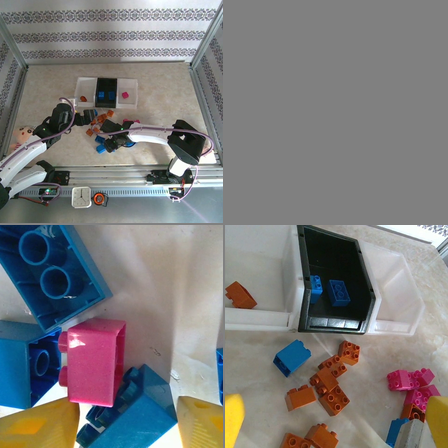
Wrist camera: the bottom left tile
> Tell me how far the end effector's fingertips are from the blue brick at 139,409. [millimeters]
Approximately 15 millimeters.
